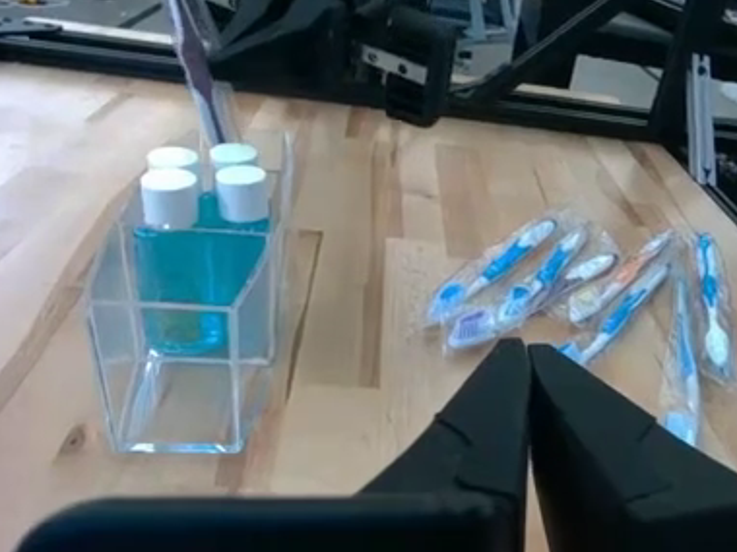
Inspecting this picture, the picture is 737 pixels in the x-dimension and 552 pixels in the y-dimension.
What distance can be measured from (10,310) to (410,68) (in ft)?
0.79

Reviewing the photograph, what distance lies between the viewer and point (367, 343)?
13.21 inches

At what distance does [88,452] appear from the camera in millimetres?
262

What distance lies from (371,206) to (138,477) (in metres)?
0.28

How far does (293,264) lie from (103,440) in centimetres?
15.9

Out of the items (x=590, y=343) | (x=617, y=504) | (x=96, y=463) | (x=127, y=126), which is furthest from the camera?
(x=127, y=126)

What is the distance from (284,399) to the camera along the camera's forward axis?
295mm

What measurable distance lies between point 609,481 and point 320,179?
0.47 meters

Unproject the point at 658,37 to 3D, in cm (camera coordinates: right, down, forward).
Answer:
(33.8, -27.9, 68.2)

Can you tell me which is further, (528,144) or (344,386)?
(528,144)

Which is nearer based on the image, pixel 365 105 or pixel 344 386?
pixel 344 386

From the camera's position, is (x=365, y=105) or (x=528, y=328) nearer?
(x=528, y=328)

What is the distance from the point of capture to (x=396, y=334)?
1.130 feet

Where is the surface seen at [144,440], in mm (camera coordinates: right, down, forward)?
(-88, 66, 270)

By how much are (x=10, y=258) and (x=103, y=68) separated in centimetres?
36.8

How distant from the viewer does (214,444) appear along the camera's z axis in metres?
0.27

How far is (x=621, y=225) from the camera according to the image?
1.652 ft

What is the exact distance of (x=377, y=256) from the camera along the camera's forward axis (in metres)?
0.42

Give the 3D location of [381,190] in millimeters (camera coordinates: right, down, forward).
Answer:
(12, -69, 508)

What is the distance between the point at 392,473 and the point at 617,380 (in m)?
0.29

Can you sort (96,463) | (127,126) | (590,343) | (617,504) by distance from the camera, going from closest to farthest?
(617,504) → (96,463) → (590,343) → (127,126)

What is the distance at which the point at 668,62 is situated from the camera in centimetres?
64.1

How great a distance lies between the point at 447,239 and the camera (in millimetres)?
450
